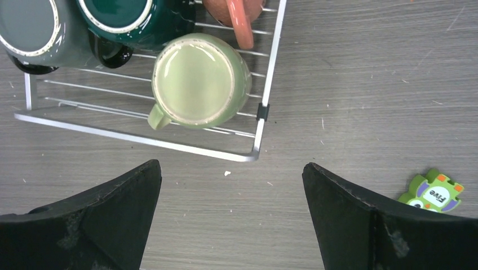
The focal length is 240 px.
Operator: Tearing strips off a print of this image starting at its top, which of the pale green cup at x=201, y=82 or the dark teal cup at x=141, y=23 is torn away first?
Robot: The dark teal cup.
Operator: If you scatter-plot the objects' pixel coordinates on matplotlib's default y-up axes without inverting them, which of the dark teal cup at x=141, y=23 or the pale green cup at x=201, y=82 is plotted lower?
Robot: The dark teal cup.
